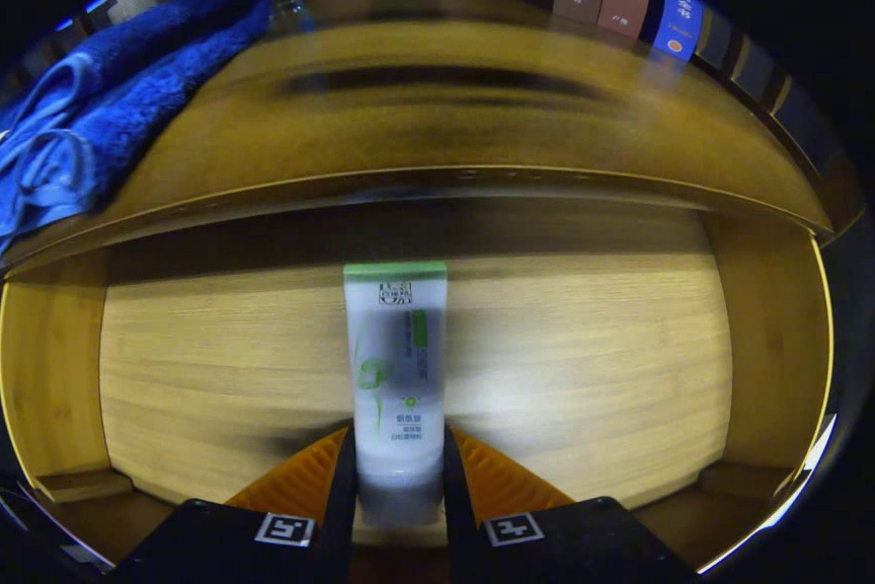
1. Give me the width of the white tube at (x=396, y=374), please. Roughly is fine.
Around 3 cm, I'd say.
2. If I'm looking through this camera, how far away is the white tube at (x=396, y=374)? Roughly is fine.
Close to 12 cm.
